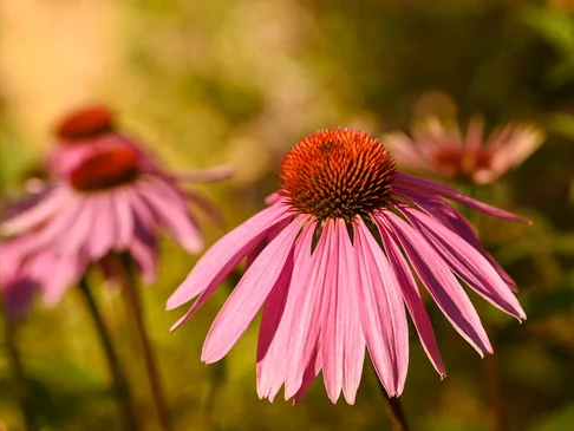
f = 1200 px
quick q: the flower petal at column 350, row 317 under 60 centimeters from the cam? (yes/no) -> yes
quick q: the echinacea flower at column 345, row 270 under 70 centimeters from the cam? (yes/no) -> yes
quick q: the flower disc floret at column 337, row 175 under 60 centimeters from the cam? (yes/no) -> yes
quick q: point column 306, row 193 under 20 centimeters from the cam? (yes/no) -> no
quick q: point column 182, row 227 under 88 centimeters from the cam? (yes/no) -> yes
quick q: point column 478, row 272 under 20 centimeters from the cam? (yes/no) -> no
